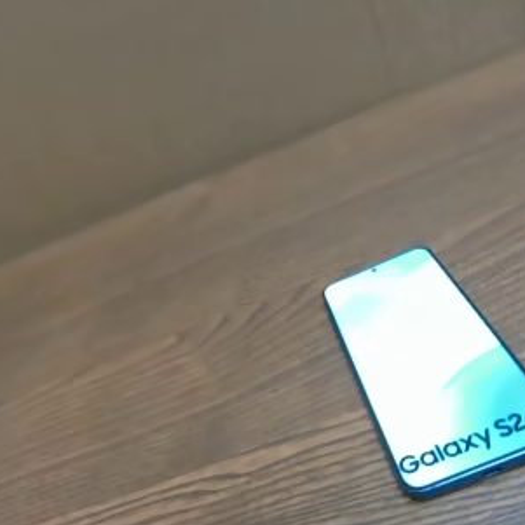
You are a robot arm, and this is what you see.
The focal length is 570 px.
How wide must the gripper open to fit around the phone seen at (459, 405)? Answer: 7.2 cm.
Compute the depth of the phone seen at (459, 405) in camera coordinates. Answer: 26.4 cm.
